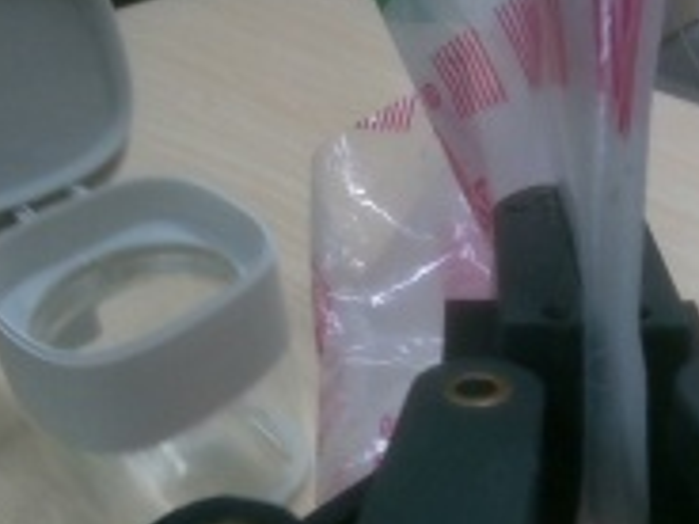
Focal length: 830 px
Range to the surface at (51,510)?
31.2 cm.
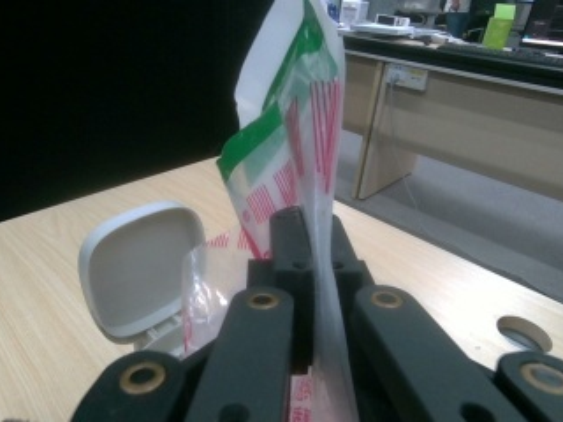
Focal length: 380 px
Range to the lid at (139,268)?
21.5 cm.
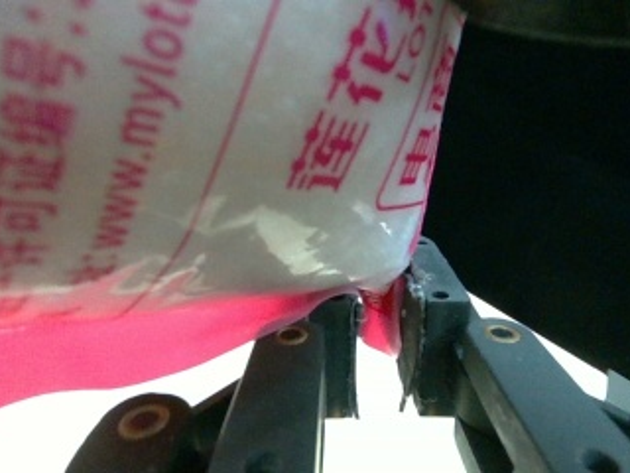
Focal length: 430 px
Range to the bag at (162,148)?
5.1 cm.
